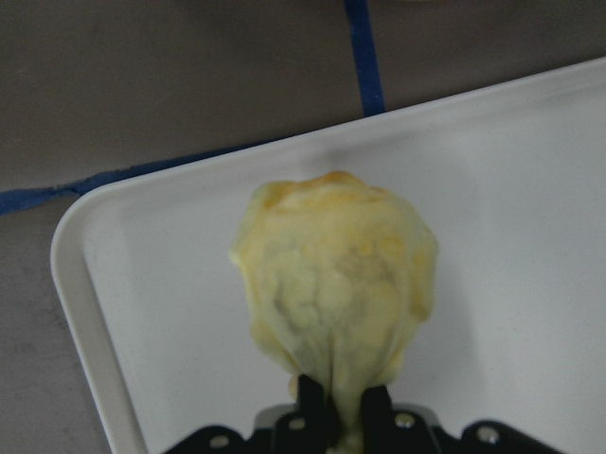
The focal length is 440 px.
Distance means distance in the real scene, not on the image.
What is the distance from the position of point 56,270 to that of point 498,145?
204 mm

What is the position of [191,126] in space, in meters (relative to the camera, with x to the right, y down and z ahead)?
(-0.051, -0.045, 0.197)

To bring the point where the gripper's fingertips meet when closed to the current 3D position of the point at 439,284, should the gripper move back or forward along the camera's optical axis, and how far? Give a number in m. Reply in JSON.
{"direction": "forward", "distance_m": 0.049}

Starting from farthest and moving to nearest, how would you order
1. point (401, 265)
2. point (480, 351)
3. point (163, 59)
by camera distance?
point (480, 351) > point (163, 59) > point (401, 265)

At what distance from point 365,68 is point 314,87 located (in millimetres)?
24

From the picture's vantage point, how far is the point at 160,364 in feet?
0.679

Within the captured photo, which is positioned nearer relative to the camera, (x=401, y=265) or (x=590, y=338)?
(x=401, y=265)

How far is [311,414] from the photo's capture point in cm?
11.7

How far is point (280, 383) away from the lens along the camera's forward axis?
21.1 centimetres

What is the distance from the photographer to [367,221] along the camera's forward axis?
0.530 feet

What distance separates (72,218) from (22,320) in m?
0.058

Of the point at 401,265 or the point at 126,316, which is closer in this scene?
the point at 401,265

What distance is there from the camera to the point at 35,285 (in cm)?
20.2

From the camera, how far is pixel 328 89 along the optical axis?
0.198 meters

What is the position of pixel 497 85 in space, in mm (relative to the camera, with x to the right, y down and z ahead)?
(87, -64, 198)

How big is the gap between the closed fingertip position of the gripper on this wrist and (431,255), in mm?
63

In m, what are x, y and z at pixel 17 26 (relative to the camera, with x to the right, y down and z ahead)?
(-0.124, -0.087, 0.188)

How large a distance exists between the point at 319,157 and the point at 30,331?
0.156m

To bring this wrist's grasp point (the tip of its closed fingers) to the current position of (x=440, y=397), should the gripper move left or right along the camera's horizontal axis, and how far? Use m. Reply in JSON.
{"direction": "right", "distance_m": 0.055}

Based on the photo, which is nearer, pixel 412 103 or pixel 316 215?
pixel 316 215

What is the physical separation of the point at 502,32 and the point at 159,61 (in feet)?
0.506

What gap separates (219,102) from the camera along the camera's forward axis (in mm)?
196

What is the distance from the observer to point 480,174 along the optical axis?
204 millimetres

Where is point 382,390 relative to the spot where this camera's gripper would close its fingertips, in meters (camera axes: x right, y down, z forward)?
(0.012, -0.008, -0.026)

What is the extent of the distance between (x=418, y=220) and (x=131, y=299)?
133mm

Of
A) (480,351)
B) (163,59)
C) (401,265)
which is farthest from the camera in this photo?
(480,351)

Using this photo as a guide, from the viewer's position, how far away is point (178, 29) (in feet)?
0.629
